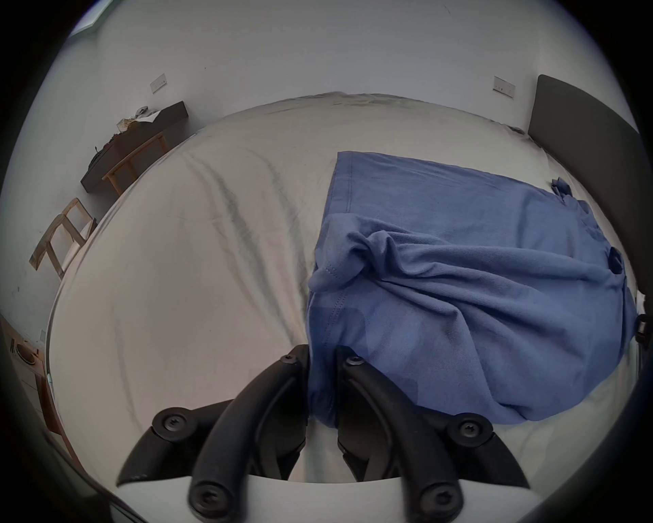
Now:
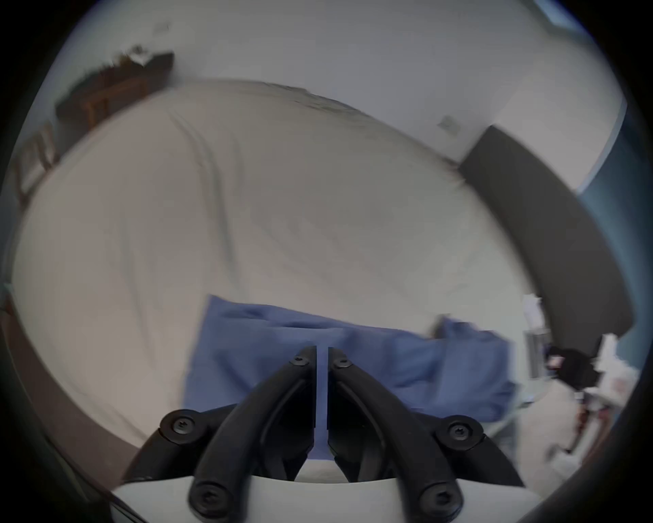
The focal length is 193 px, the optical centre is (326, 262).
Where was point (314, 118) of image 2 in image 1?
[363, 113]
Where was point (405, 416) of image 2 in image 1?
on the gripper
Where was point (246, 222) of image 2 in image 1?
hidden
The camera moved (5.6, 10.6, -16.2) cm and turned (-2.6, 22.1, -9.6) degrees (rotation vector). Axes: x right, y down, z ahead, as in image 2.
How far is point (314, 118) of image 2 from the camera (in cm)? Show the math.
Same point in image 1: (363, 113)
Lens distortion: too large to triangulate
Depth ≈ 63.8 cm
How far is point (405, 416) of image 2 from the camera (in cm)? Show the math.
Same point in image 1: it moves with the camera, so can't triangulate
Depth ≈ 4.8 cm
